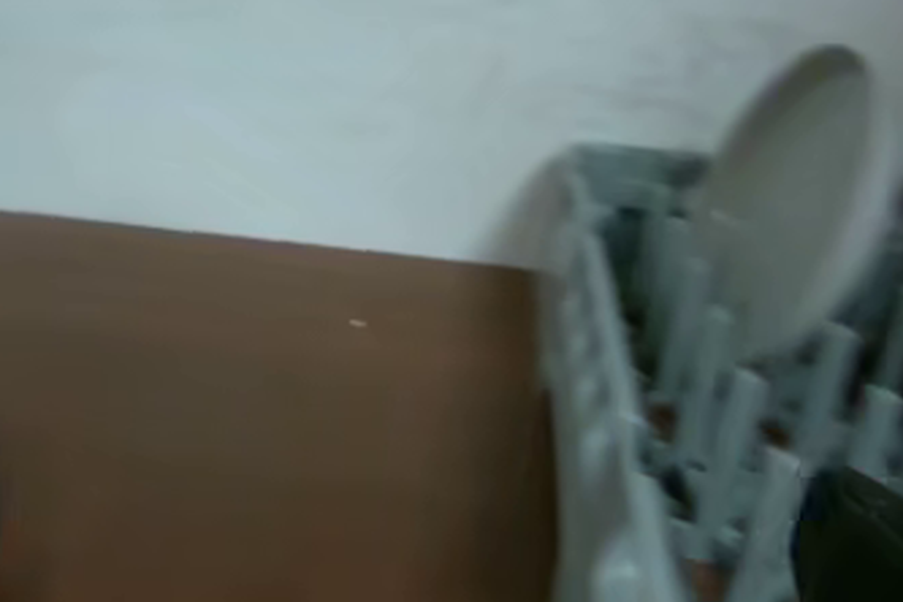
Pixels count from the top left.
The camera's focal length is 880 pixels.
- lateral correction for the rack @ (638, 484) (centimeters): 8 to the right
- end effector to the rack @ (638, 484) axial (centimeters): 13
